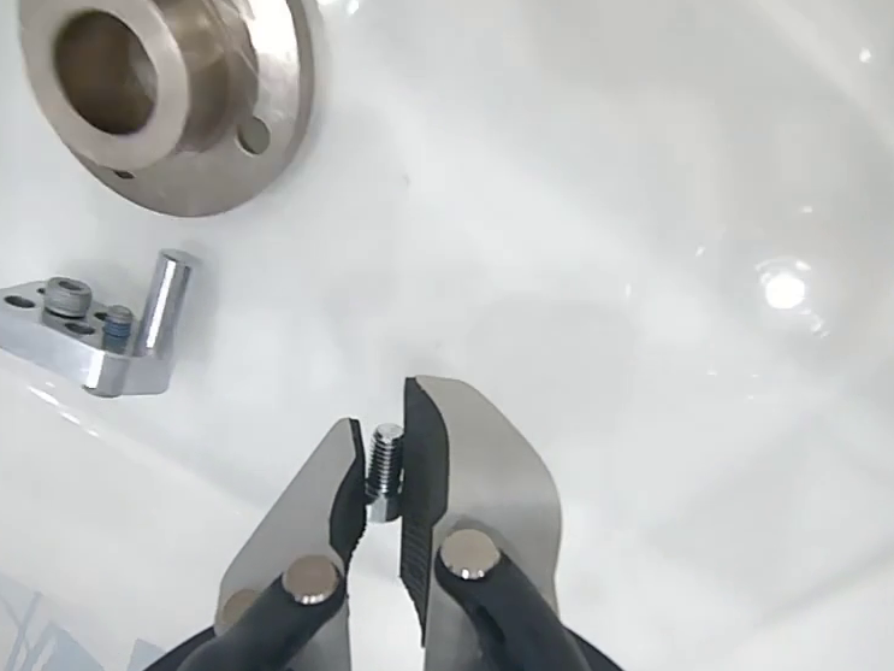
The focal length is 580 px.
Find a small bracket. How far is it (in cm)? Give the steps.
Position in the image: (77, 329)
Edge pixels: (80, 281), (106, 397)
Apparent size = √((106 − 80)² + (397 − 281)²) = 119 px
True size ≈ 3.0 cm
Depth = focal length × true size ÷ apparent size = 580 × 3.0 ÷ 119 = 14.6 cm
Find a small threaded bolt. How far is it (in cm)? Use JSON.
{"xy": [380, 480], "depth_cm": 11.9}
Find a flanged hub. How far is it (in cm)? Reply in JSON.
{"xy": [172, 75], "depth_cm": 9.5}
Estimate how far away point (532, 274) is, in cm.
12.7
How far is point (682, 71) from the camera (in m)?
0.10
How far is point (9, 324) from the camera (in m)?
0.13
